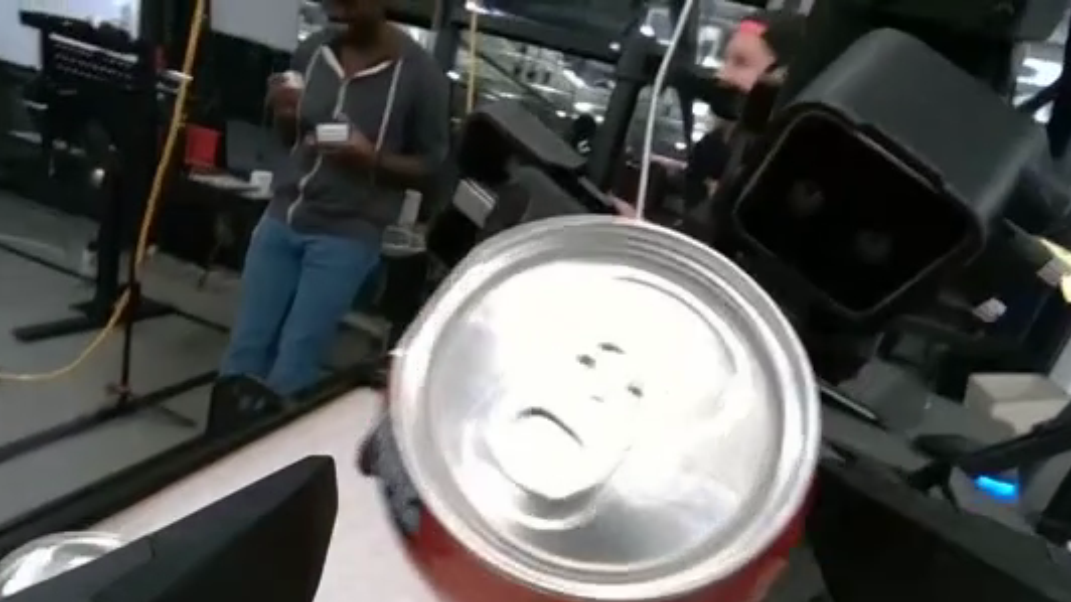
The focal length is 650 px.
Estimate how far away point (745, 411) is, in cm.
9.0
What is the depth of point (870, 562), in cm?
8.8
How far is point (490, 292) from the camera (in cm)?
9.0
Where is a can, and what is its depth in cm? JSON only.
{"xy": [590, 452], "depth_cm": 8.6}
